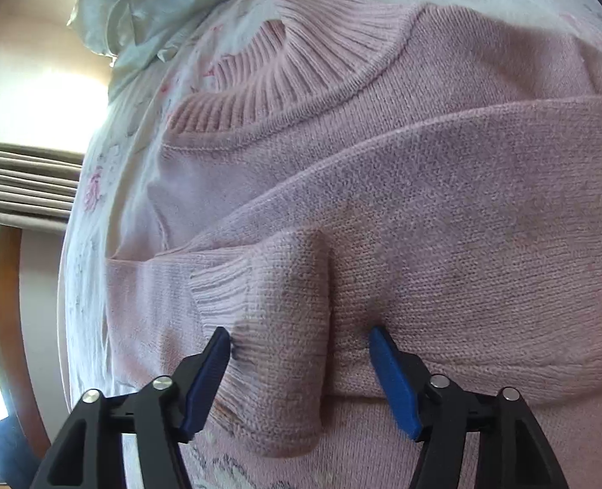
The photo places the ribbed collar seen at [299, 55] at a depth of 12.4 cm.
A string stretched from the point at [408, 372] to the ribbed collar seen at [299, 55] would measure 16.4 cm.
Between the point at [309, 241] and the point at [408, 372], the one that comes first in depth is the point at [408, 372].
